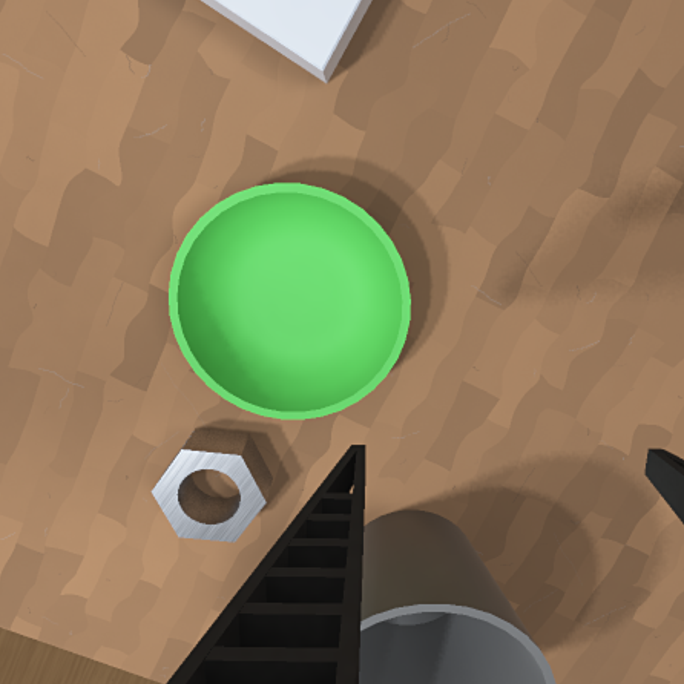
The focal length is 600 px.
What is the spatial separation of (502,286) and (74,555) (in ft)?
0.711

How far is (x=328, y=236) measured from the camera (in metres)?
0.223

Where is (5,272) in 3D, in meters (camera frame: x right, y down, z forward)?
(-0.127, -0.026, 0.235)

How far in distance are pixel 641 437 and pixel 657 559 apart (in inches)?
2.44

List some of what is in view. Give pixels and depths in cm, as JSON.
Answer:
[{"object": "nut", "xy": [204, 508], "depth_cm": 24.9}, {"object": "cup", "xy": [443, 664], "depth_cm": 24.8}, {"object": "bowl", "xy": [289, 301], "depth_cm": 23.1}]

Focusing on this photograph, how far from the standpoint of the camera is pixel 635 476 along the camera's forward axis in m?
0.252

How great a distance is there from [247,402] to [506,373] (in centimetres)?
10.4

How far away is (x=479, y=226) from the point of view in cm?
22.6

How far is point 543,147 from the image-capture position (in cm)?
21.7

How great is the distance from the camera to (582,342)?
237 millimetres

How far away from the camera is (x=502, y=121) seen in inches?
8.48

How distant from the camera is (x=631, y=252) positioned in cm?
22.7

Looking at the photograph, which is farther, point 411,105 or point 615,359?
point 615,359

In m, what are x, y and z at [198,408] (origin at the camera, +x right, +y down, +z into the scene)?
(-0.058, 0.027, 0.248)

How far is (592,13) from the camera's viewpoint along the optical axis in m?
0.205

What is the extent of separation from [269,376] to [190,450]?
0.040 m
